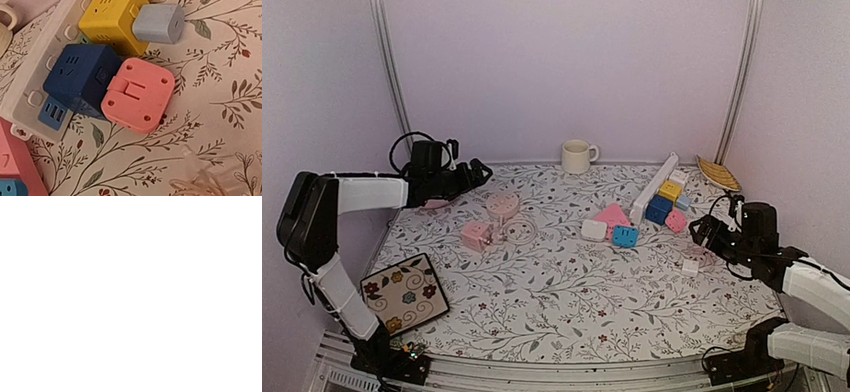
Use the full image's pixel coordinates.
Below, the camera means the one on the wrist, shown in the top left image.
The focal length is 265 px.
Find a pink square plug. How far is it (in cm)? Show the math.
Location: (137, 94)
Opposite edges: (110, 83), (166, 106)
Span in the image = sqrt((166 - 110)^2 + (106 - 83)^2) = 61 px
Real span: about 5.7 cm
Depth = focal length * real span / span in the image = 265 * 5.7 / 61 = 24.8 cm
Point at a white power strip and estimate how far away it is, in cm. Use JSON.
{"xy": [36, 90], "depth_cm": 26.0}
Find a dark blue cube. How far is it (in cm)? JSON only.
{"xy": [80, 77], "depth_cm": 23.7}
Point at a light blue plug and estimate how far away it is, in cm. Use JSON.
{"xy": [158, 23], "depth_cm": 24.4}
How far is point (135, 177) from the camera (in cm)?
23.7
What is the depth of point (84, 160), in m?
0.28
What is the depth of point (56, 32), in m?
0.26
